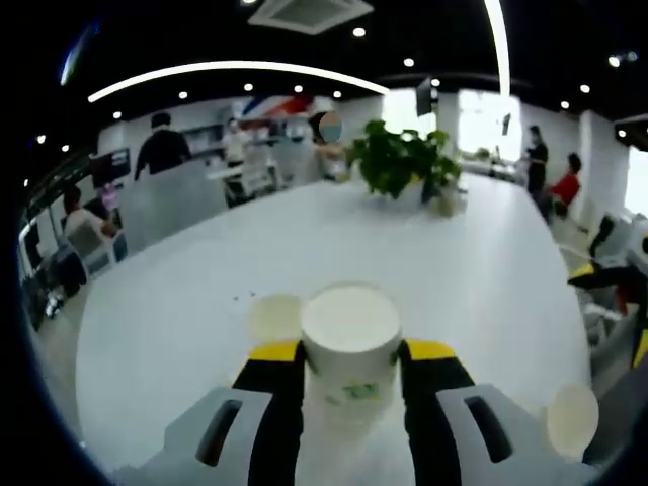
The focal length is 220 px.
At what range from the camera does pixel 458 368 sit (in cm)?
6.9

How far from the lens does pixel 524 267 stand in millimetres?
375

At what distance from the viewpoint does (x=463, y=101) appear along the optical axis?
366.1 cm

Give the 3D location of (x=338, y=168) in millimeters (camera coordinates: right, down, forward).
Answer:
(-42, -461, 1180)

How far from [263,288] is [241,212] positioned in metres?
0.553

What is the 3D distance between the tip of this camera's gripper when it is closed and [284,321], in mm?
101

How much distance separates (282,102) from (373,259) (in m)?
5.796

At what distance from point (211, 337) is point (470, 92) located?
5849 mm

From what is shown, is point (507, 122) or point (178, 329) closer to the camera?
point (178, 329)

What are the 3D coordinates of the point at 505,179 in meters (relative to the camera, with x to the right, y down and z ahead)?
(2.210, -0.959, 2.274)

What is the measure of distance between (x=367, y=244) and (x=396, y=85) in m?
5.949

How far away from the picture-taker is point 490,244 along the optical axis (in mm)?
478

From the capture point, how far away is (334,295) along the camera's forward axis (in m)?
0.119

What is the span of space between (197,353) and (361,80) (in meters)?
5.572

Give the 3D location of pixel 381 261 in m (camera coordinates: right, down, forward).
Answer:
(0.072, 0.026, 0.439)

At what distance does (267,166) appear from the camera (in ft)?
8.412

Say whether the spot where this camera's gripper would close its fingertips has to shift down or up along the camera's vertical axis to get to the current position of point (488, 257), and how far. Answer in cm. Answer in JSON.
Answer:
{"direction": "up", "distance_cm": 3.0}

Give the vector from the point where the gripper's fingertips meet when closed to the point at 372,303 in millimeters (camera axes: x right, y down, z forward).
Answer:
(16, -22, -13)

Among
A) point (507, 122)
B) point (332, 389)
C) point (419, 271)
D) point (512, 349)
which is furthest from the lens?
point (507, 122)

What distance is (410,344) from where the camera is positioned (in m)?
0.097

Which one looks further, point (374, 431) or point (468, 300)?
point (468, 300)

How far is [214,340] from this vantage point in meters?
0.260

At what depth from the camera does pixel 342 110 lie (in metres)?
5.590

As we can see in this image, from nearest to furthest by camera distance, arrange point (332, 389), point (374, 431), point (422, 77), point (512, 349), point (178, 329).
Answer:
point (332, 389) → point (374, 431) → point (512, 349) → point (178, 329) → point (422, 77)

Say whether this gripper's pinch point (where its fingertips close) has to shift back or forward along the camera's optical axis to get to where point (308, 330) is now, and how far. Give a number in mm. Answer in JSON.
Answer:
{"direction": "back", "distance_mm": 27}

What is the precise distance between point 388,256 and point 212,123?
5.084 meters
